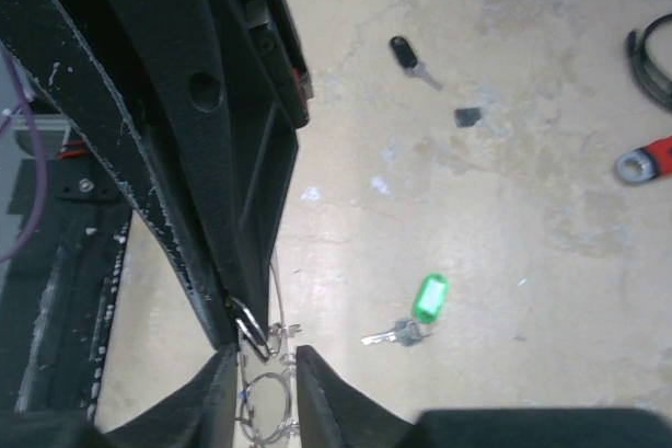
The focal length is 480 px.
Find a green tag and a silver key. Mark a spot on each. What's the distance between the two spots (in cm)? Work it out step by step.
Green tag: pixel (429, 299), depth ~ 43.0 cm
Silver key: pixel (404, 334), depth ~ 42.5 cm
Gap in the image plane ~ 3.9 cm
Depth gap = 43.0 - 42.5 = 0.5 cm
Straight-line distance = sqrt(gap in the image plane**2 + depth gap**2) = sqrt(3.9**2 + 0.5**2) = 3.9 cm
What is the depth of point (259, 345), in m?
0.152
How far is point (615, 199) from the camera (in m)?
0.461
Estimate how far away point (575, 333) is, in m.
0.416
